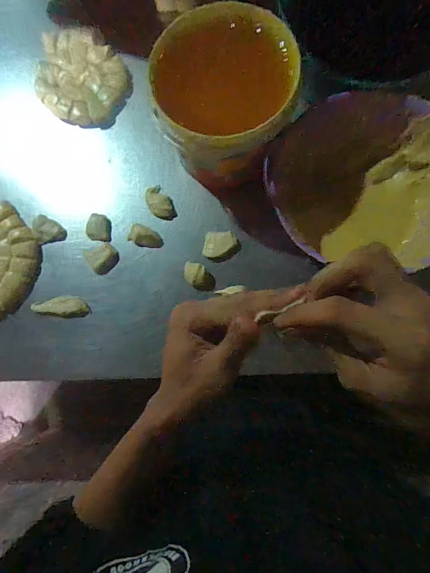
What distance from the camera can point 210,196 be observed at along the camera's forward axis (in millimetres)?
574

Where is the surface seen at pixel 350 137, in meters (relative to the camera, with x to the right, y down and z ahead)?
(0.237, -0.261, 0.520)

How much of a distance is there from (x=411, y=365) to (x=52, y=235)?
0.604 m

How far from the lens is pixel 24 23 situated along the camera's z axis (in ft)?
2.290

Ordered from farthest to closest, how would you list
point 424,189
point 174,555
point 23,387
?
1. point 23,387
2. point 424,189
3. point 174,555

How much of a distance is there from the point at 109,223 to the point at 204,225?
182 mm

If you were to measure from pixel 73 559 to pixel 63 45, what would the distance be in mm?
854

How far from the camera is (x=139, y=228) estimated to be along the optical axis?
560 millimetres

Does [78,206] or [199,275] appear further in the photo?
[78,206]

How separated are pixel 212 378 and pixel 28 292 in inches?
18.96

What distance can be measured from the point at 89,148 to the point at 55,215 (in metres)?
0.155

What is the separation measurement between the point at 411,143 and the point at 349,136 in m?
0.096

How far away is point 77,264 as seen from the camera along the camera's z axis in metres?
0.565

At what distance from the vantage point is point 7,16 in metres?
0.688

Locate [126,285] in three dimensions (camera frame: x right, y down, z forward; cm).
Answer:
(-16.8, -0.2, 56.6)

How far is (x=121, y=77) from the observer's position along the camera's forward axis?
0.605 meters

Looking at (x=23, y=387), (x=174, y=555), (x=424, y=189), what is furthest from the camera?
(x=23, y=387)

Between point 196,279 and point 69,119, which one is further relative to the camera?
point 69,119

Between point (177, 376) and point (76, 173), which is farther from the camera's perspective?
point (76, 173)

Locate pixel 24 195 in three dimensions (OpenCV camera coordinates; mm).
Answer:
(-384, -183, 597)

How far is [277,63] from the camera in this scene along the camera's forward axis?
41.9cm

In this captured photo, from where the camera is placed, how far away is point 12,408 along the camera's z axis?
1410 mm

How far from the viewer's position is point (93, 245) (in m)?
0.566
